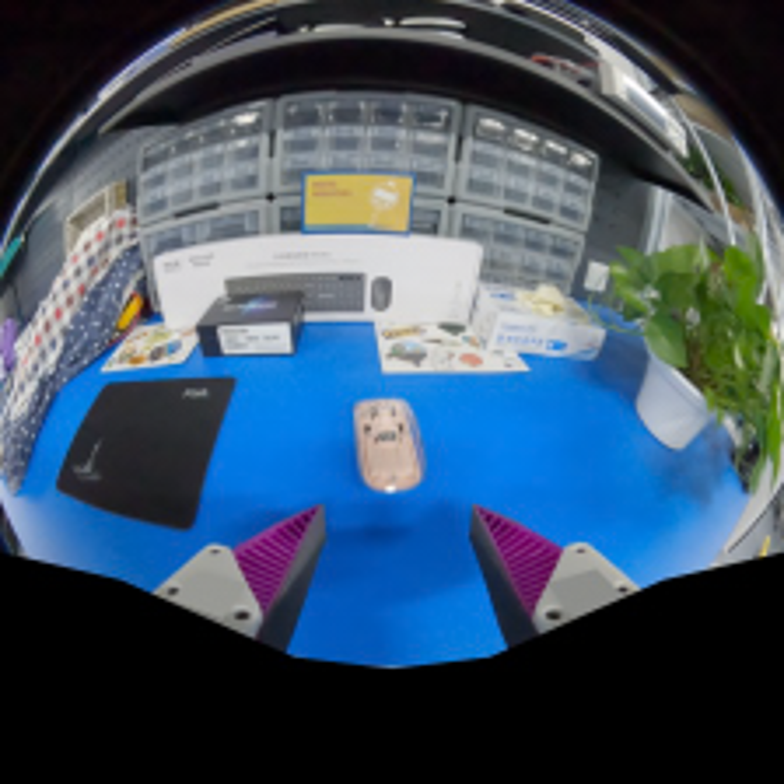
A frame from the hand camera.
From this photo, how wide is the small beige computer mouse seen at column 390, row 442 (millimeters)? about 57 millimeters
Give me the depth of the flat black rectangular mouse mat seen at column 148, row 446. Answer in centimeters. about 24.8 centimeters
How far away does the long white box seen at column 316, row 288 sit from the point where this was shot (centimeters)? about 43.2 centimeters
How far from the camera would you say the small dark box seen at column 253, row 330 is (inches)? about 14.4 inches
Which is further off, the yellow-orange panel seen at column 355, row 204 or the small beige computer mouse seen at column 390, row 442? the yellow-orange panel
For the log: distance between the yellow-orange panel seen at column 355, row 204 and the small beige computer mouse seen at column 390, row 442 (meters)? about 0.314 meters
